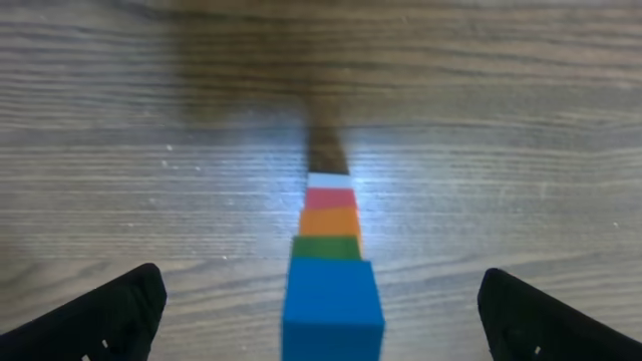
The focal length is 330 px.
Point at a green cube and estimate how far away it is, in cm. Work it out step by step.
Location: (335, 247)
Edge pixels: (292, 247), (358, 247)
Size in the image = 358 - 292 = 66 px
Physical size ≈ 2.4 cm
Depth = focal length * physical size / size in the image = 330 * 2.4 / 66 = 12.0 cm
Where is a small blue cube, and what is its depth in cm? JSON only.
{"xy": [335, 282], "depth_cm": 10.1}
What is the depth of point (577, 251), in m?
0.223
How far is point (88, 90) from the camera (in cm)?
18.5
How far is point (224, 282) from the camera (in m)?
0.231
